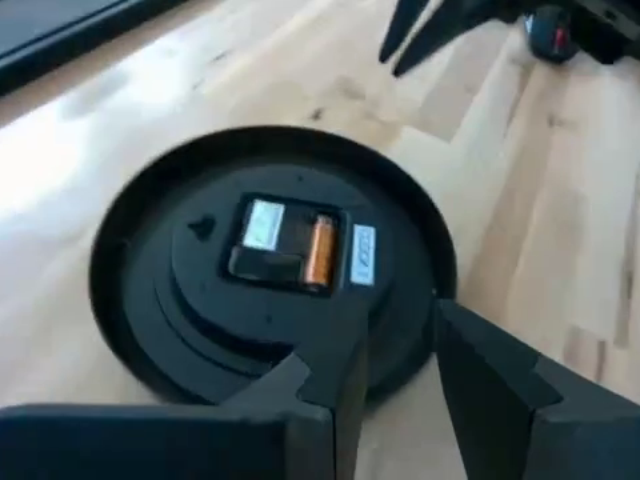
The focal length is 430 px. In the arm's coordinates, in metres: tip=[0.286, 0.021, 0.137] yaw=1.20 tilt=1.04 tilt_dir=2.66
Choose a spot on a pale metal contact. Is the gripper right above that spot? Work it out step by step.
Pale metal contact: pixel (259, 223)
Where the gripper would land: (330, 457)
Error right in the image ≈ -0.052 m
Error up in the image ≈ 0.116 m
Image right, in the arm's axes = (cos(yaw), sin(yaw)) = (cos(1.20), sin(1.20)) = (0.362, 0.932)
Image up, in the arm's axes = (-sin(yaw), cos(yaw)) = (-0.932, 0.362)
Move = error right · image right + error up · image up = -0.052 · (0.362, 0.932) + 0.116 · (-0.932, 0.362) = (-0.127, -0.006) m
Target = tip + move = (0.286, 0.021) + (-0.127, -0.006) = (0.159, 0.015) m
Distance to move = √((-0.127)² + (-0.006)²) = 0.127 m
Lined up (within 0.02 m)? 0.127 ≥ 0.02, so no
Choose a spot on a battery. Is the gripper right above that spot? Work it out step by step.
Battery: pixel (318, 251)
Where the gripper would land: (330, 457)
Error right in the image ≈ -0.016 m
Error up in the image ≈ 0.100 m
Image right, in the arm's axes = (cos(yaw), sin(yaw)) = (cos(1.20), sin(1.20)) = (0.362, 0.932)
Image up, in the arm's axes = (-sin(yaw), cos(yaw)) = (-0.932, 0.362)
Move = error right · image right + error up · image up = -0.016 · (0.362, 0.932) + 0.100 · (-0.932, 0.362) = (-0.099, 0.021) m
Target = tip + move = (0.286, 0.021) + (-0.099, 0.021) = (0.187, 0.042) m
Distance to move = √((-0.099)² + 0.021²) = 0.101 m
Lined up (within 0.02 m)? 0.101 ≥ 0.02, so no
